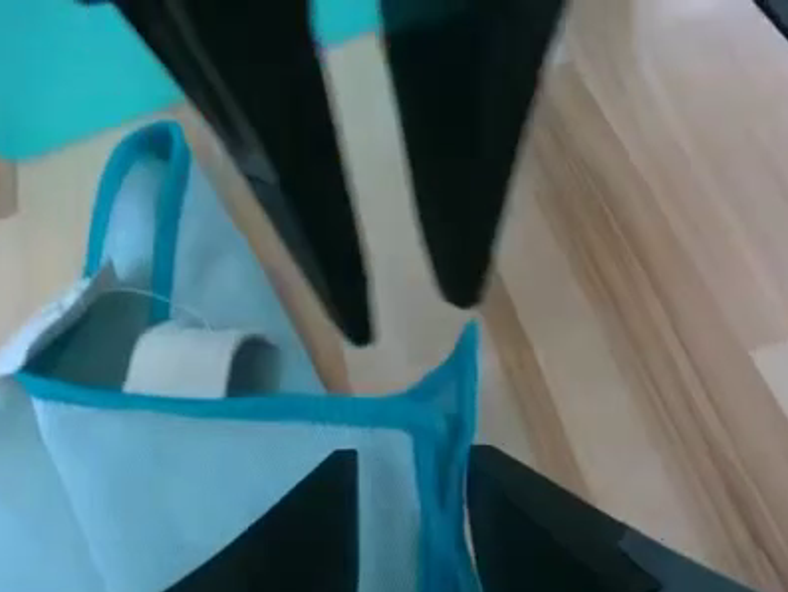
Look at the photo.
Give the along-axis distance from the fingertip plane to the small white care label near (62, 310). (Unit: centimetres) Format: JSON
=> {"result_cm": 6.6}
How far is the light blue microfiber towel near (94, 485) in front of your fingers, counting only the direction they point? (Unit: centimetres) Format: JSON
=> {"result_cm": 3.2}
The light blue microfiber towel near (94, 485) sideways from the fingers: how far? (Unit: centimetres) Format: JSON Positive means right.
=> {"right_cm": -6.9}
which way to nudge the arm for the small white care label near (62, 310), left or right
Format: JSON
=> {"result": "left"}
